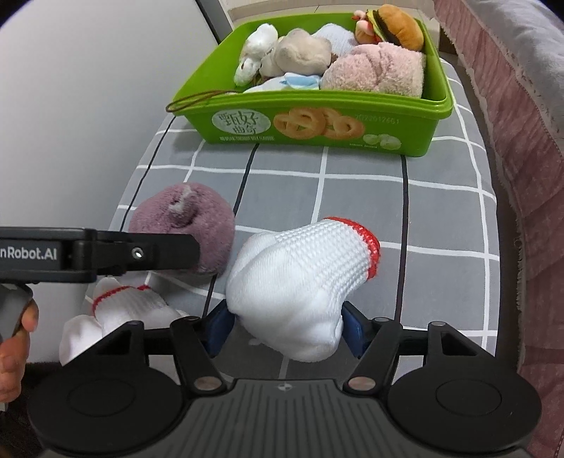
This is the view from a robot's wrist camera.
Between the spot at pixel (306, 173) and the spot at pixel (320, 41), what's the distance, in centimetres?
13.9
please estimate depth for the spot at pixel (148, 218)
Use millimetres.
132
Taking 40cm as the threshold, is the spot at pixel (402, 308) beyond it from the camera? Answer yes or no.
no
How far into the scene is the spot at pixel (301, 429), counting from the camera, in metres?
0.042
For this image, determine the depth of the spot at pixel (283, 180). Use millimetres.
222
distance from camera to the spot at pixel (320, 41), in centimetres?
19.7
